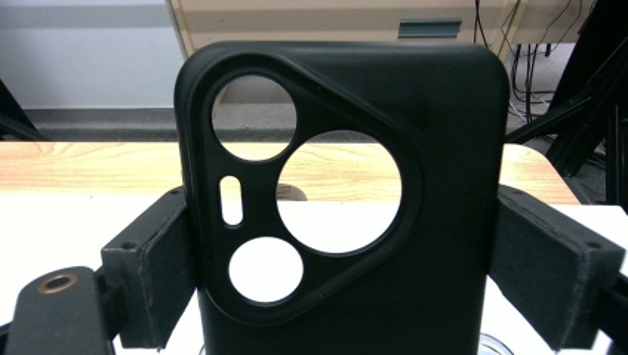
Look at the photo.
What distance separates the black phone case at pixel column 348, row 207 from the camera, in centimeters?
About 24.2cm.
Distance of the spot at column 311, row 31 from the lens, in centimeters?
About 118.1cm.
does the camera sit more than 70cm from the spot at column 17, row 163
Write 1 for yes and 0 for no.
0
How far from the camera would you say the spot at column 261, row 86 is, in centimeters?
About 166.2cm.
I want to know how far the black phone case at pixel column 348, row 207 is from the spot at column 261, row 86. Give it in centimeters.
About 153.1cm.
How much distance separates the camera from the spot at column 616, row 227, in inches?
About 8.7in.
